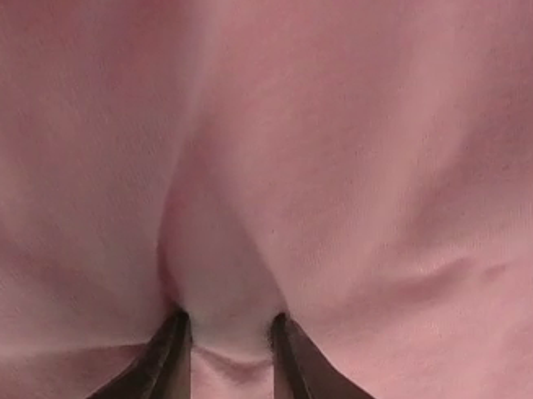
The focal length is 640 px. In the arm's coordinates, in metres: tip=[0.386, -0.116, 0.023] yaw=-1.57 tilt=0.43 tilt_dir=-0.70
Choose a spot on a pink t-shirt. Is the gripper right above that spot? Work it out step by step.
Pink t-shirt: pixel (453, 96)
Where the gripper would land: (228, 330)
Offset right in the picture: about 0.054 m
Offset up in the picture: about 0.050 m
Picture right, in the arm's axes = (cos(yaw), sin(yaw)) = (cos(-1.57), sin(-1.57)) = (0.001, -1.000)
Picture up, in the arm's axes = (-sin(yaw), cos(yaw)) = (1.000, 0.001)
Move = offset right * picture right + offset up * picture up = 0.054 * (0.001, -1.000) + 0.050 * (1.000, 0.001) = (0.050, -0.054) m
Target = tip + move = (0.386, -0.116) + (0.050, -0.054) = (0.436, -0.170) m
Length of the move = sqrt(0.050^2 + (-0.054)^2) = 0.074 m
Lined up (within 0.02 m)? 0.074 >= 0.02, so no
